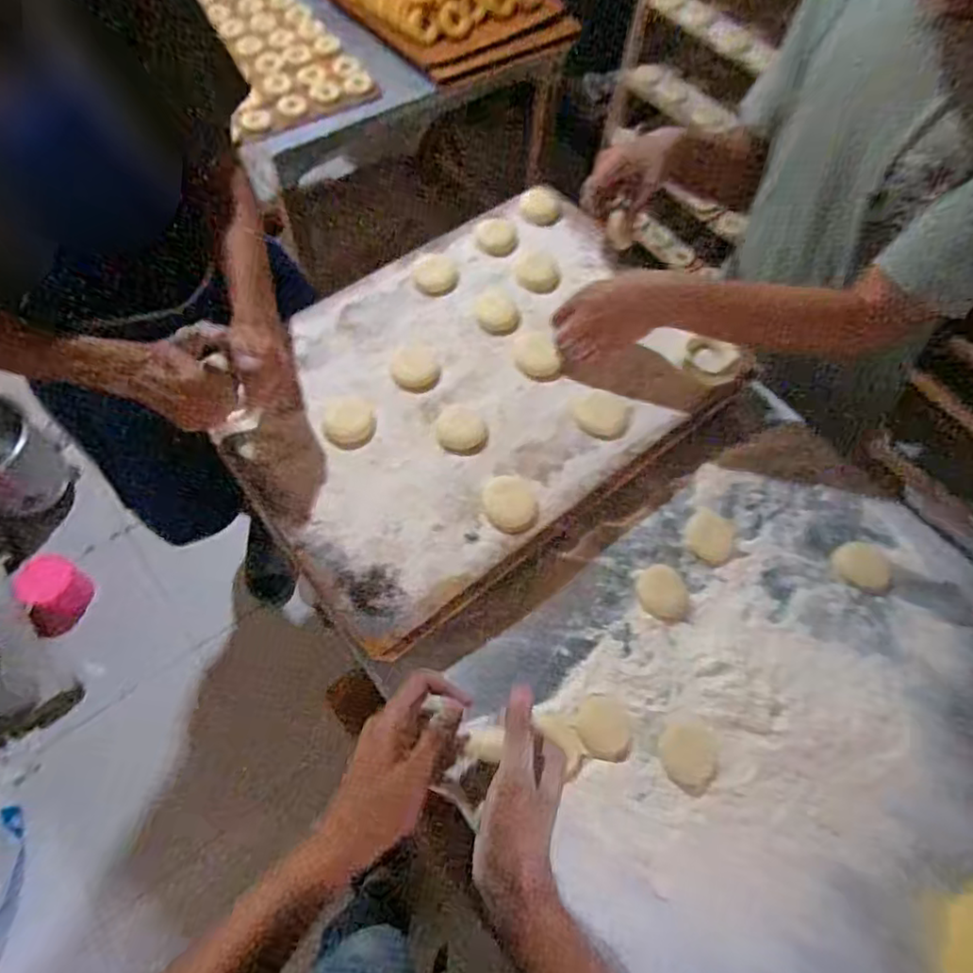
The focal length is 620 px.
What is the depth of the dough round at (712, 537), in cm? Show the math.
Endpoints: (709, 508), (709, 565)
Physical span ≈ 6.9 cm
Span in the image = 565 - 508 = 57 px
Distance = focal length × physical span / span in the image = 620 × 6.9 / 57 = 75.1 cm
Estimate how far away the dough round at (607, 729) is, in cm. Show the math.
Endpoints: (603, 696), (603, 761)
Physical span ≈ 6.9 cm
Span in the image = 761 - 696 = 65 px
Distance = focal length × physical span / span in the image = 620 × 6.9 / 65 = 65.8 cm
